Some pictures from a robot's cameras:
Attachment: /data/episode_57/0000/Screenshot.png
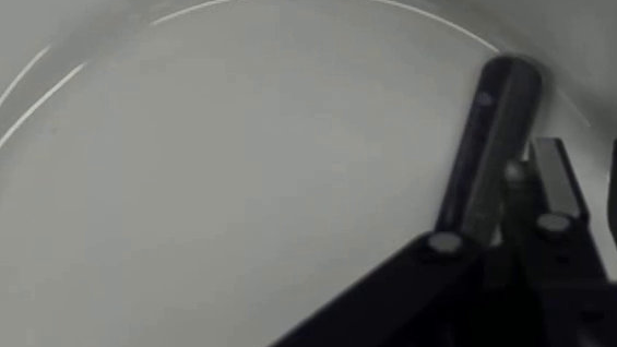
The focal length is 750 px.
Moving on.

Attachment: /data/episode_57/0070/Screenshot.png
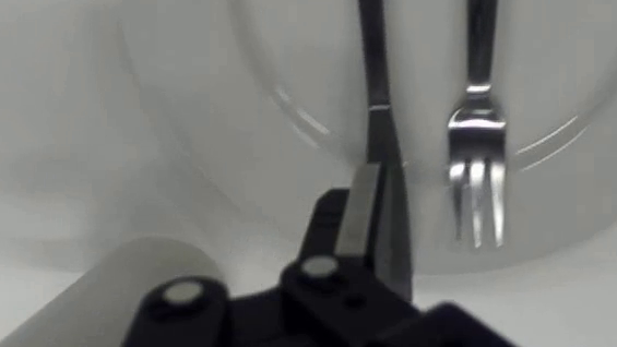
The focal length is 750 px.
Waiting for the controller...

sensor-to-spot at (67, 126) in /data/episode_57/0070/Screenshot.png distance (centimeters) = 36.1
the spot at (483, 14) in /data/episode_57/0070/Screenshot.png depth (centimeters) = 30.0
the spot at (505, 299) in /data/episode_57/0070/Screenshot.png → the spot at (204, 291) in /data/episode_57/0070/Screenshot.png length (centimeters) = 27.6
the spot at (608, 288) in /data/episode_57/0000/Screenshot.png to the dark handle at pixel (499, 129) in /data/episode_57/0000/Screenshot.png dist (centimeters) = 8.1
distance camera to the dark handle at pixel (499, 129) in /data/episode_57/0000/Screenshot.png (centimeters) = 17.4
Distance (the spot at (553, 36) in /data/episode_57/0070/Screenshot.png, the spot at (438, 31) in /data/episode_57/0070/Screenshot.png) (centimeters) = 4.9
